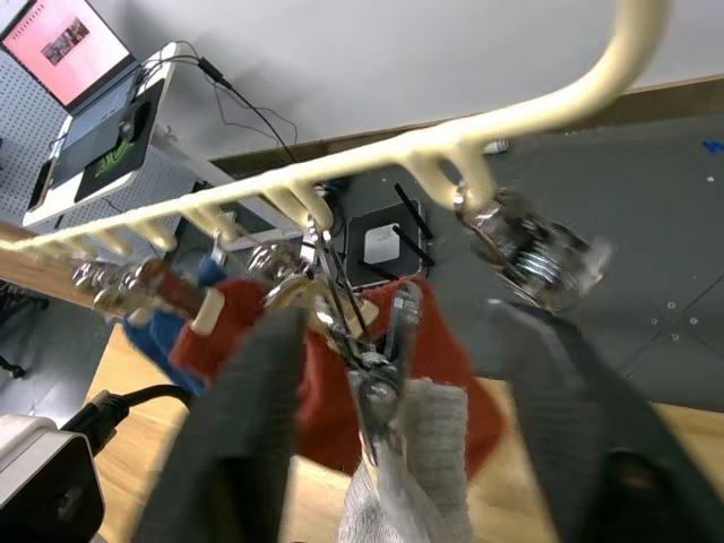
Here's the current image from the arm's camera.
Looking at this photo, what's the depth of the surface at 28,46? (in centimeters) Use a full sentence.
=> Relative to the camera, the surface at 28,46 sits at a depth of 111.8 cm.
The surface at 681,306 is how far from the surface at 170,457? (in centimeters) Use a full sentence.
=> The surface at 681,306 lies at a distance from the surface at 170,457 of about 103.5 cm.
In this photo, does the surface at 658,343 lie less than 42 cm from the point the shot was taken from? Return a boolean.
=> False
